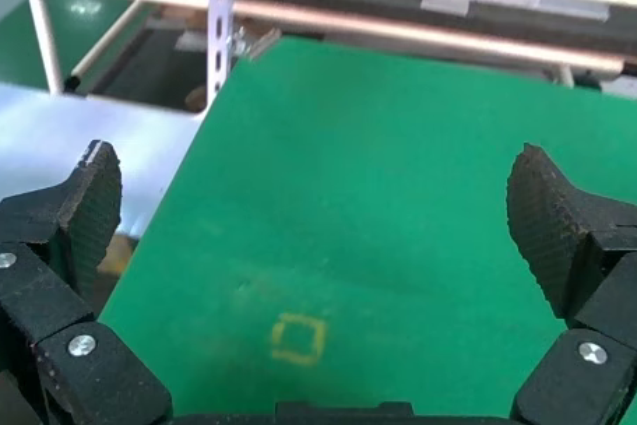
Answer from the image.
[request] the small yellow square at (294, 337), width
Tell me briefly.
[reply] Width-wise, the small yellow square at (294, 337) comes in at 4.4cm.
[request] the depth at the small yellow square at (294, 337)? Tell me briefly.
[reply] In this image, the depth of the small yellow square at (294, 337) is roughly 47.5cm.
